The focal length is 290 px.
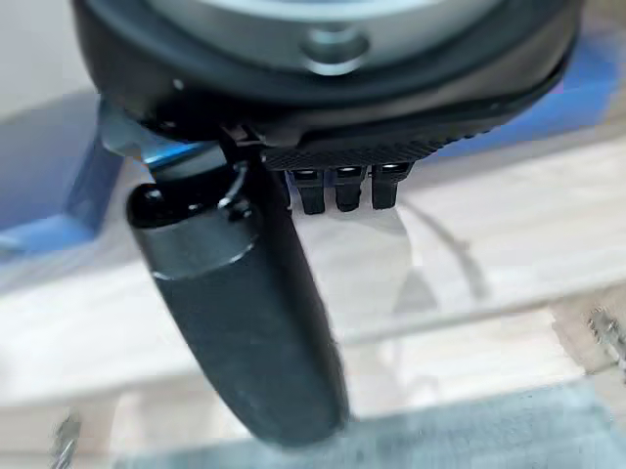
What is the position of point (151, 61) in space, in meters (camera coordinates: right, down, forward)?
(-0.023, -0.026, 0.042)

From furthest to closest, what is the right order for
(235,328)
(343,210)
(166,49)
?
(343,210), (235,328), (166,49)

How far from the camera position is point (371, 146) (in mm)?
66

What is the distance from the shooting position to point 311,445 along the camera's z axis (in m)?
0.078

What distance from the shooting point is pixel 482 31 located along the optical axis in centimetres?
4.1

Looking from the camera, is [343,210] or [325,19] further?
[343,210]

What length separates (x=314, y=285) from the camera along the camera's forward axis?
91 millimetres

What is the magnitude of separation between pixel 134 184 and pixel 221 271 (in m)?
0.215

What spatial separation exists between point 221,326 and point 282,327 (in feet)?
0.046

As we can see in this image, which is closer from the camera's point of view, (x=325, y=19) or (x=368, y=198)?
(x=325, y=19)

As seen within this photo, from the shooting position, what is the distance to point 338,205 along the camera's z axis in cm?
16.8

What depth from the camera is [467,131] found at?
60 mm

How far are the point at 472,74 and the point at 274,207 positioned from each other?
41 mm

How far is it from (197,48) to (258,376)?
7.2 cm

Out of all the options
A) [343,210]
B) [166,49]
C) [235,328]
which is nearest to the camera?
[166,49]

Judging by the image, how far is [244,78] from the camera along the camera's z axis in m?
0.043

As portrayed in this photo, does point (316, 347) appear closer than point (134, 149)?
No

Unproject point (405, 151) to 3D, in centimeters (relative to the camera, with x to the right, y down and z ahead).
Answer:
(2.2, -2.2, 7.0)

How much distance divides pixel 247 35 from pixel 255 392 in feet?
0.261

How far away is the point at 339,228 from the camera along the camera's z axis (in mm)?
167

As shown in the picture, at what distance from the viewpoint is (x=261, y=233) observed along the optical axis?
0.189 feet

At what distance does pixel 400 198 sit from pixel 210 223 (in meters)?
0.130

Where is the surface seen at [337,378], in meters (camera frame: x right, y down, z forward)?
(0.007, 0.038, 0.084)
